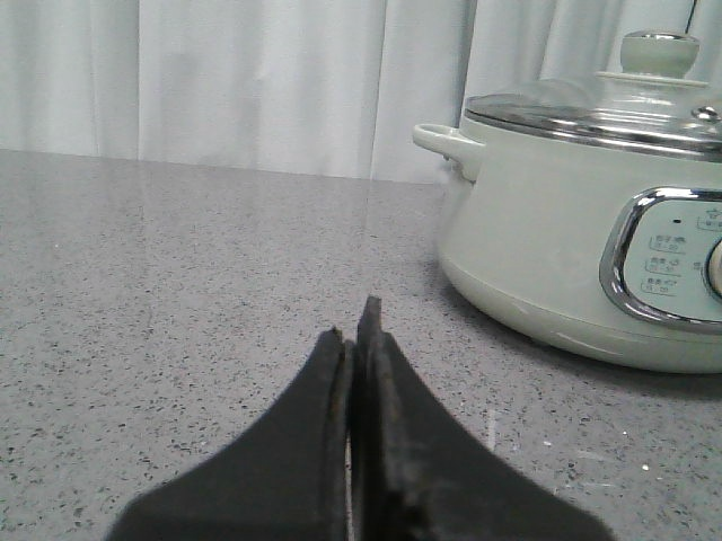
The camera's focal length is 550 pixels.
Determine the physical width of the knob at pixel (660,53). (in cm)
2.6 cm.

